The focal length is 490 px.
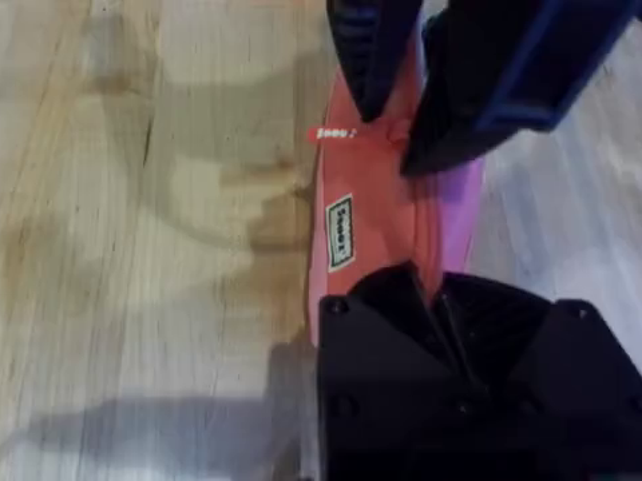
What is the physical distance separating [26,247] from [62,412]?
0.091 meters

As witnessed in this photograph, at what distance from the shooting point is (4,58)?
305 millimetres

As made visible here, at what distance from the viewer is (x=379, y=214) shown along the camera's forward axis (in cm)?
20.8

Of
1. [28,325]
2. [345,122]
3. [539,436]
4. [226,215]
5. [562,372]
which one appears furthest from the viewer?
[226,215]

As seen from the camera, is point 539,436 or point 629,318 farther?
point 629,318

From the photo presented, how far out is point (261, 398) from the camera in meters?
0.251

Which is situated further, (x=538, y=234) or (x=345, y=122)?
(x=538, y=234)

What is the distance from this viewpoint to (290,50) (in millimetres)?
345

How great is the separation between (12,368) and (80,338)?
0.034 m

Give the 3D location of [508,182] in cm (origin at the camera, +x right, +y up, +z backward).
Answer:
(12.6, 3.9, -33.0)

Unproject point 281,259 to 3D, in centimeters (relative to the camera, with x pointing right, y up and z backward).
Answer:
(-2.3, -1.1, -28.2)

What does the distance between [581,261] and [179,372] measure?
25.3 cm

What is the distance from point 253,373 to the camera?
25.5 cm

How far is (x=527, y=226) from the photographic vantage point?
318mm

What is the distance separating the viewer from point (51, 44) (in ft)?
1.032

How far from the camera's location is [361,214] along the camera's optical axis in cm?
21.3

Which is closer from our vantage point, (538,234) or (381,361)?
(381,361)

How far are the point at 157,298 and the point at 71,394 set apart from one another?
0.062 meters

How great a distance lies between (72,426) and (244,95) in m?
0.218

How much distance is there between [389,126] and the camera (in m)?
0.209

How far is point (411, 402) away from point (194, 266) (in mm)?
181

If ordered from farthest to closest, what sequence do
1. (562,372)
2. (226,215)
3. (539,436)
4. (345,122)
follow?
(226,215), (345,122), (562,372), (539,436)

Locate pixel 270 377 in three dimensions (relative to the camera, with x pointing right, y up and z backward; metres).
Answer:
(-0.027, -0.072, -0.256)
